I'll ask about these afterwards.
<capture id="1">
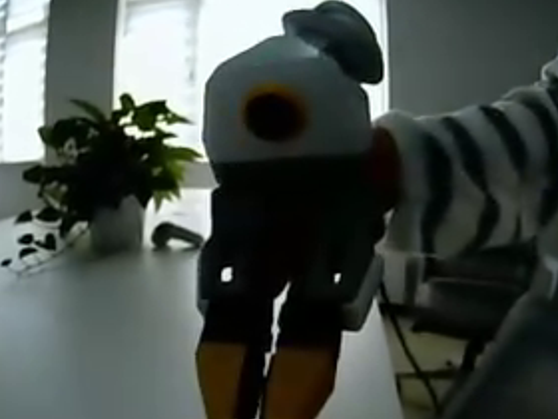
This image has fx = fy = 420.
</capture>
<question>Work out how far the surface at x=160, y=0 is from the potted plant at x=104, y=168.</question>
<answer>2.18 metres</answer>
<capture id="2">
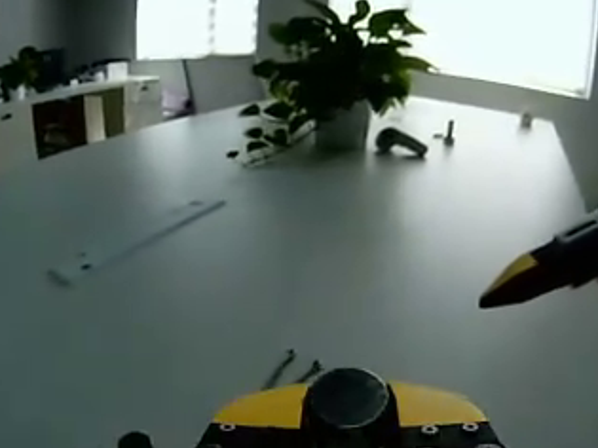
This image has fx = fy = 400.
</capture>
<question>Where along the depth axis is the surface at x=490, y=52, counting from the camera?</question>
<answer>2.07 metres</answer>
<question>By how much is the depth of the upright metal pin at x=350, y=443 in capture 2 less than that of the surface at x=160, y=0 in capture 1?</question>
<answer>2.46 metres</answer>
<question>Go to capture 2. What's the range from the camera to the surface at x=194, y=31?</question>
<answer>3.37 metres</answer>
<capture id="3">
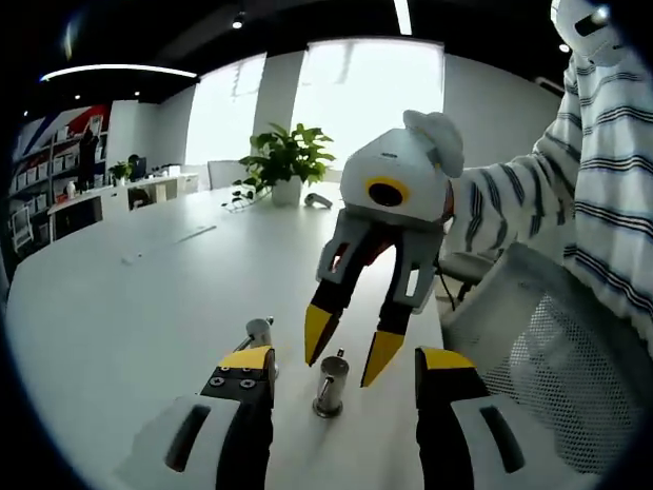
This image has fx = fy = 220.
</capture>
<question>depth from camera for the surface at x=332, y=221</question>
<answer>0.74 metres</answer>
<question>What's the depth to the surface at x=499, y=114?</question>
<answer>1.59 metres</answer>
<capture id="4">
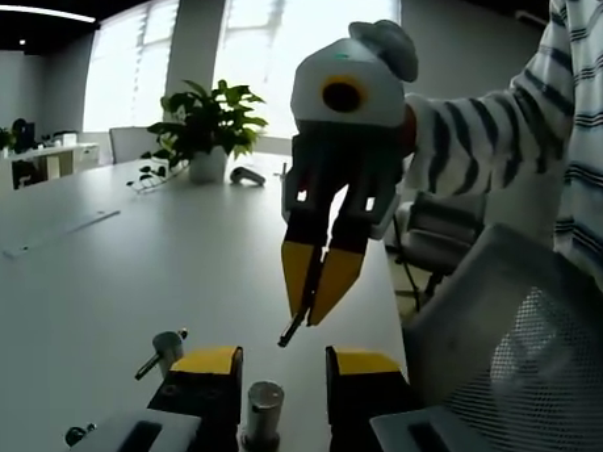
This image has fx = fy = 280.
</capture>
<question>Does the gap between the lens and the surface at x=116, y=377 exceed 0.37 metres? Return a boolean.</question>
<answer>false</answer>
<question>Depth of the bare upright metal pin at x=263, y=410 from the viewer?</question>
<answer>0.12 metres</answer>
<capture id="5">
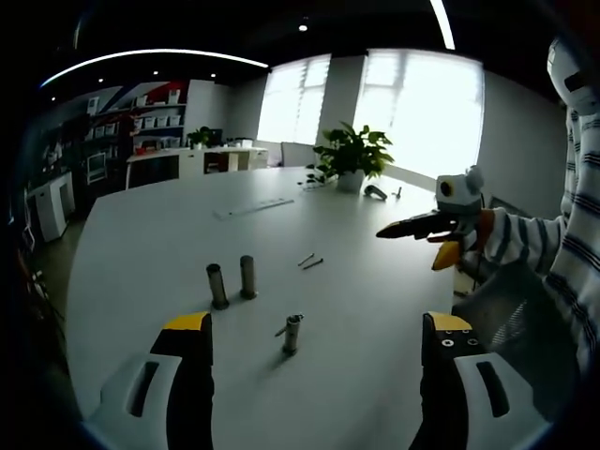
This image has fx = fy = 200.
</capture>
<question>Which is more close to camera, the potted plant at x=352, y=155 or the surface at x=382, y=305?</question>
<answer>the surface at x=382, y=305</answer>
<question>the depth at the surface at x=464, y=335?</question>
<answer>0.07 metres</answer>
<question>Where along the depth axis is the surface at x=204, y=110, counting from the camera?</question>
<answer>3.98 metres</answer>
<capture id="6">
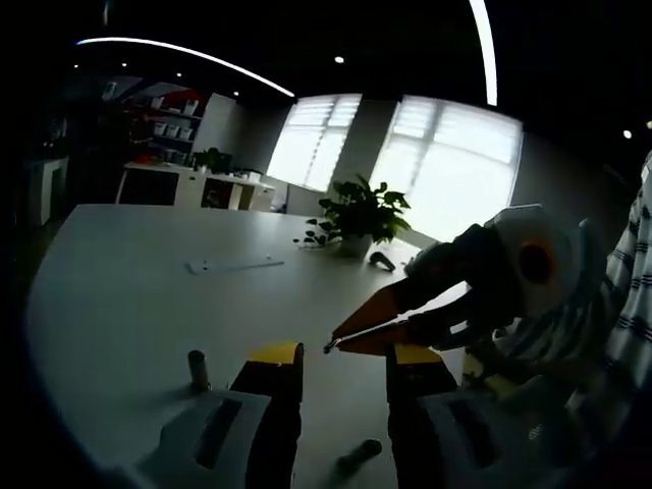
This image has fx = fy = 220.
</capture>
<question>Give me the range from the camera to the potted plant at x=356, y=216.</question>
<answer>0.90 metres</answer>
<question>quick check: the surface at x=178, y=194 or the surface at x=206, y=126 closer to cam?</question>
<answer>the surface at x=178, y=194</answer>
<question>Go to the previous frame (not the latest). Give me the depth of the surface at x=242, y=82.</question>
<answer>4.00 metres</answer>
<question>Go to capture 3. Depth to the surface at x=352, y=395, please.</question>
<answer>0.17 metres</answer>
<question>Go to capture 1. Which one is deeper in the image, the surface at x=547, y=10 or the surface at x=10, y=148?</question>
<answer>the surface at x=10, y=148</answer>
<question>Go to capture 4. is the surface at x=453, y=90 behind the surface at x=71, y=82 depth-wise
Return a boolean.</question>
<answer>false</answer>
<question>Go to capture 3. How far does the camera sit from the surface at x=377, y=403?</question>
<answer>0.16 metres</answer>
